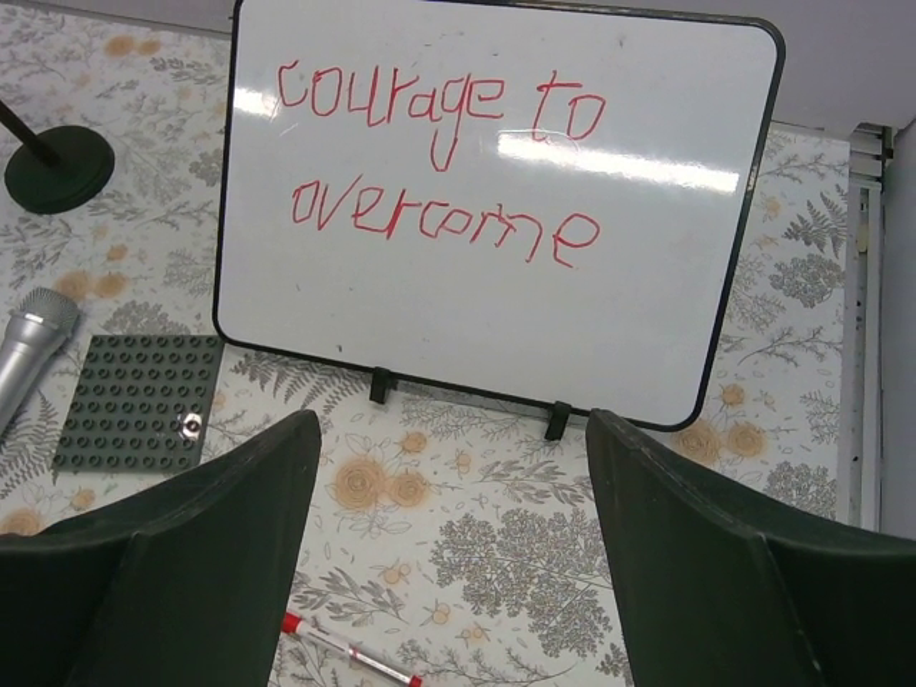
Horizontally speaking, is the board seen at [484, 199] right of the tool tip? Yes.
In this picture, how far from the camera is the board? Approximately 43.7 centimetres.
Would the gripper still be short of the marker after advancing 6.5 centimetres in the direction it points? No.
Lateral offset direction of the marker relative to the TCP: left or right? Left.
